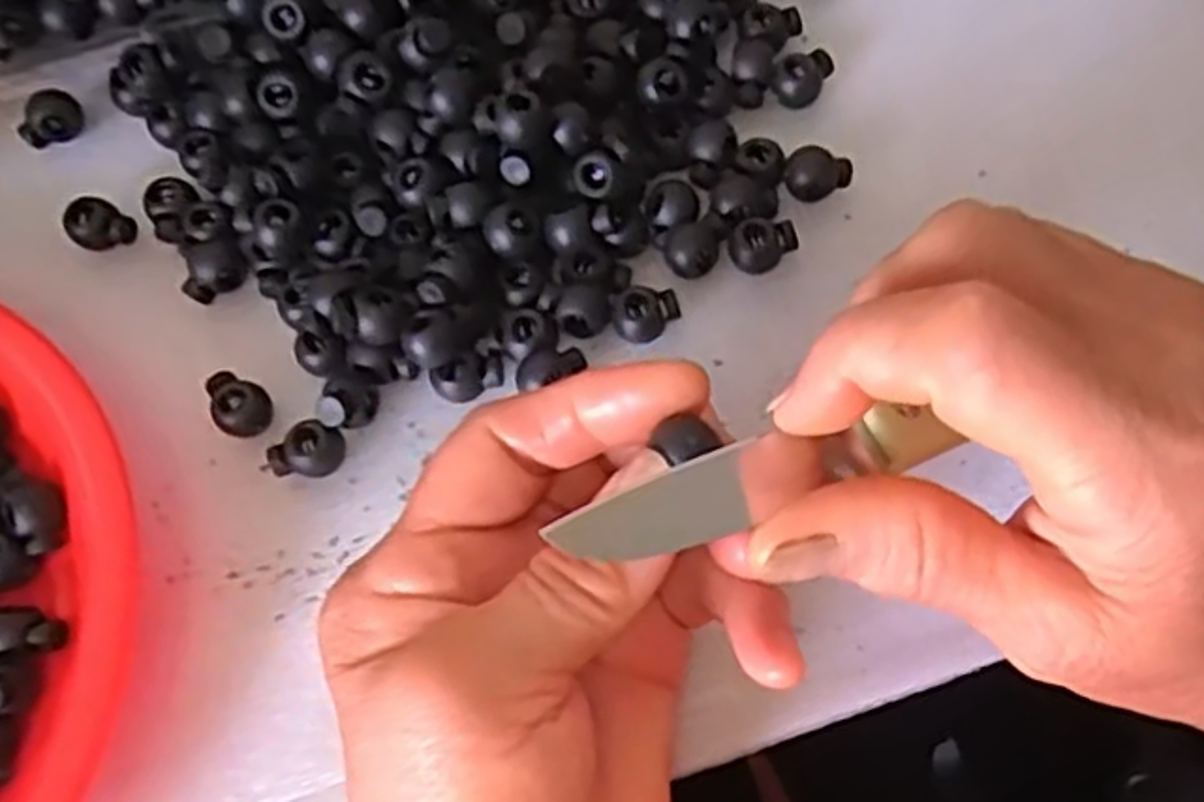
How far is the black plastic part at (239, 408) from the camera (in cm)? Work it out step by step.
Opposite edges: (208, 405), (273, 405)
Physical span ~ 1.8 cm
Apparent span = 273 - 208 = 65 px
Focal length ~ 1070 px
Depth = focal length * physical span / apparent span = 1070 * 1.8 / 65 = 29.6 cm
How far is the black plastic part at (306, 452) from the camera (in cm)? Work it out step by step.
Opposite edges: (266, 450), (346, 450)
Physical span ~ 2.2 cm
Apparent span = 346 - 266 = 80 px
Depth = focal length * physical span / apparent span = 1070 * 2.2 / 80 = 29.4 cm
